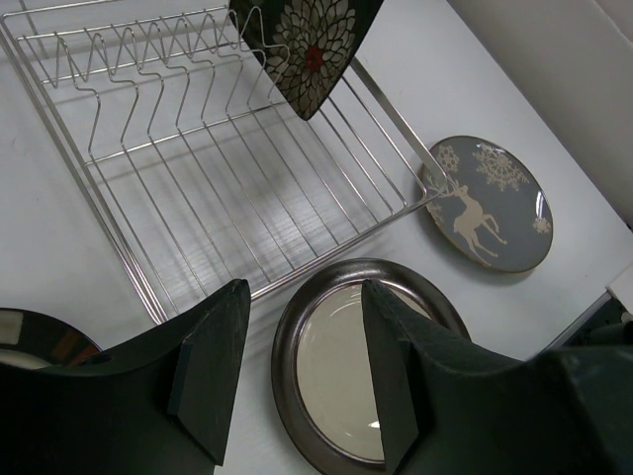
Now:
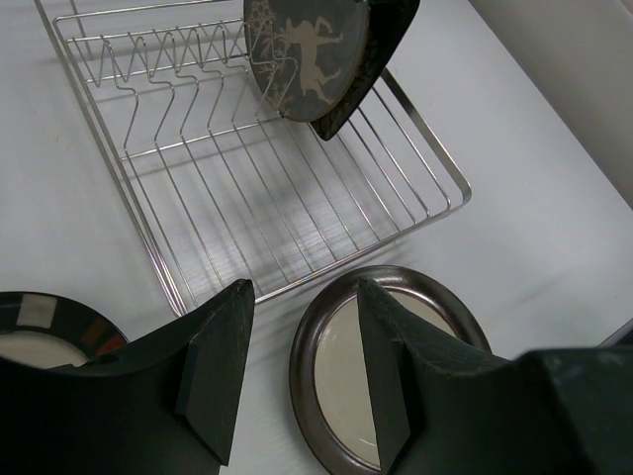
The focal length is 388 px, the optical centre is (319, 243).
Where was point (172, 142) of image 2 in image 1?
[140, 143]
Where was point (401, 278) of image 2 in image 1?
[379, 270]
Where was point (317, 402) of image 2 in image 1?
[303, 399]
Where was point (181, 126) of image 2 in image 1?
[148, 125]
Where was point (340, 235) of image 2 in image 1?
[318, 228]
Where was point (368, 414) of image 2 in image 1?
[354, 407]
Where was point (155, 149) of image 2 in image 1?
[122, 152]
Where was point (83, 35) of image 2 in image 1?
[35, 32]
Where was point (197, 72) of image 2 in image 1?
[161, 69]
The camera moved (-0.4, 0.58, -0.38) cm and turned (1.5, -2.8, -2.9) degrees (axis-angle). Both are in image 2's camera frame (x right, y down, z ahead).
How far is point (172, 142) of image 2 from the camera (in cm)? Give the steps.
Same point in image 1: (140, 143)
Lens distortion: small
Without the rotation = (140, 143) rotated by (-1.5, 2.8, 2.9) degrees = (168, 148)
Disparity in y = 148 - 142 = 6 px, too small to triangulate
Estimated depth ≈ 44.1 cm
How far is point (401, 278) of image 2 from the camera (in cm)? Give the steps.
Same point in image 1: (379, 270)
Lens distortion: small
Without the rotation = (379, 270) rotated by (-1.5, 2.8, 2.9) degrees = (397, 284)
Disparity in y = 284 - 278 = 6 px, too small to triangulate
Estimated depth ≈ 42.4 cm
